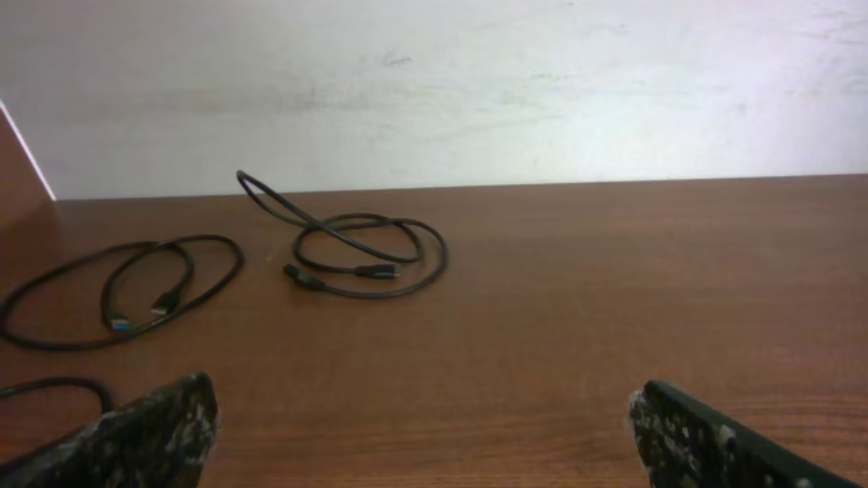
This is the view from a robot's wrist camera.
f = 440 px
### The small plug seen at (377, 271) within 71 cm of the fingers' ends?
yes

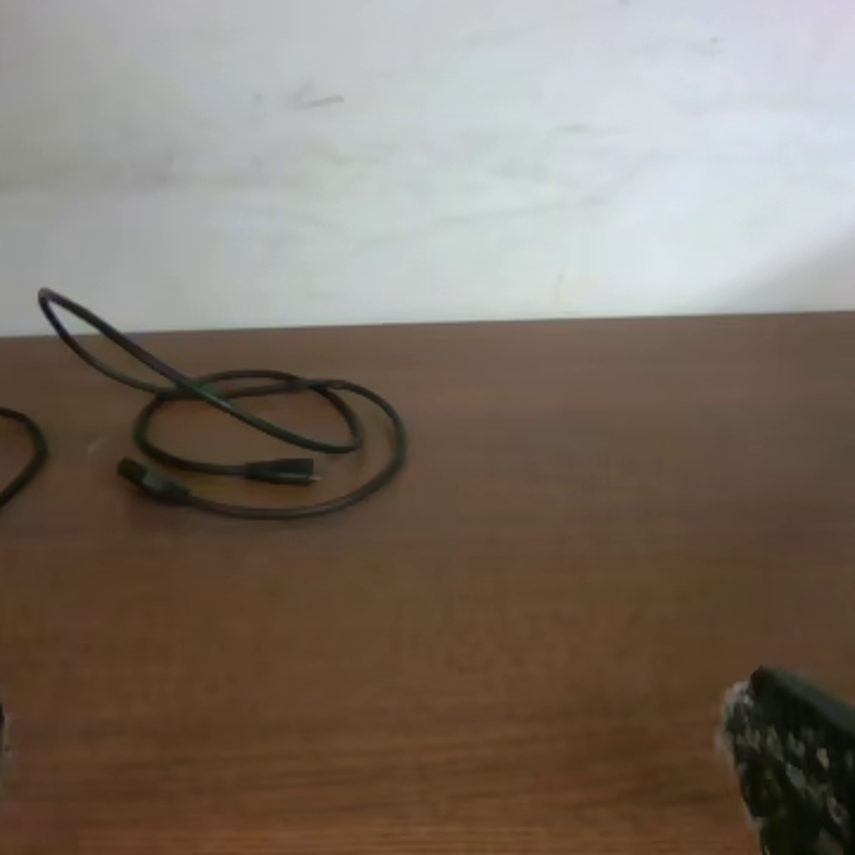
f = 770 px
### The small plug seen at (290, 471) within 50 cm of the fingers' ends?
yes

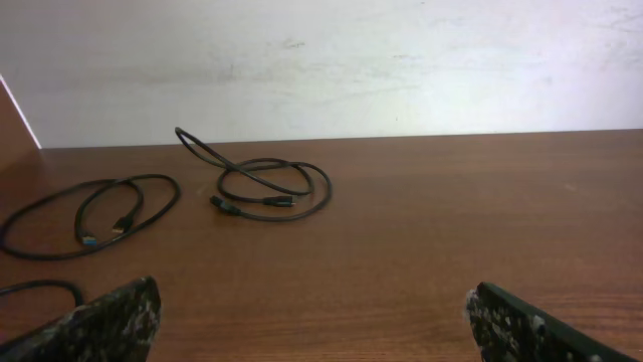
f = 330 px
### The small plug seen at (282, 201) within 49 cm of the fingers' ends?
yes

